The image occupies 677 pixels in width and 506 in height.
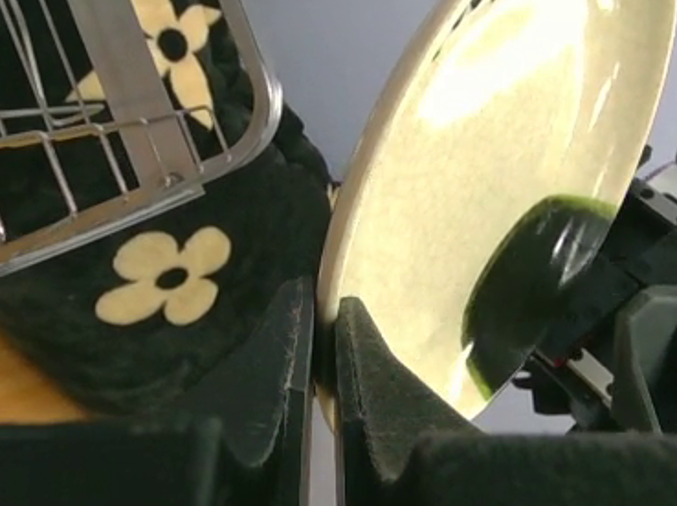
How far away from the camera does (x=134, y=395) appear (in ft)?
2.167

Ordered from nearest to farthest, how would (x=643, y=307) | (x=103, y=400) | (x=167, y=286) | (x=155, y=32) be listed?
(x=643, y=307) → (x=155, y=32) → (x=167, y=286) → (x=103, y=400)

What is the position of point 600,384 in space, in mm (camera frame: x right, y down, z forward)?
(103, 51, 285)

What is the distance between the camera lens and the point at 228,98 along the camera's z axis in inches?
26.61

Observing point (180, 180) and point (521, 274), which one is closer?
point (521, 274)

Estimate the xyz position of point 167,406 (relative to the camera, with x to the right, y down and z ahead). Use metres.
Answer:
(-0.160, 0.143, 0.677)

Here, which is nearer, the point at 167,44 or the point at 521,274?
the point at 521,274

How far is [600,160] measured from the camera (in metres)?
0.227

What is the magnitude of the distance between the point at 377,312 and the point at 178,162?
0.183 m

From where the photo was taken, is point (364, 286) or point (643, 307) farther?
point (643, 307)

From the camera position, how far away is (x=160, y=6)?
0.574 meters

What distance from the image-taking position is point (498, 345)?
0.225 meters

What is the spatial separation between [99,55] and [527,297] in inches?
8.85

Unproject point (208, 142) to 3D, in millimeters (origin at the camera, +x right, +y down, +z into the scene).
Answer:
(-113, -97, 618)

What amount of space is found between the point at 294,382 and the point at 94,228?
0.623 ft

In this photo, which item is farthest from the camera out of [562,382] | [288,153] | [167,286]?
[288,153]

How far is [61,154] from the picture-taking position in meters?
0.534

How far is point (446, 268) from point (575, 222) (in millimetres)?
59

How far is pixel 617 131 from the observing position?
0.223m

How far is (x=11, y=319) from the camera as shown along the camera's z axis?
0.602 meters

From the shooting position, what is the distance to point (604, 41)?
199 millimetres

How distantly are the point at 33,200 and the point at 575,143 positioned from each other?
0.442 m

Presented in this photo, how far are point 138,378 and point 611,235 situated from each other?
1.506 ft
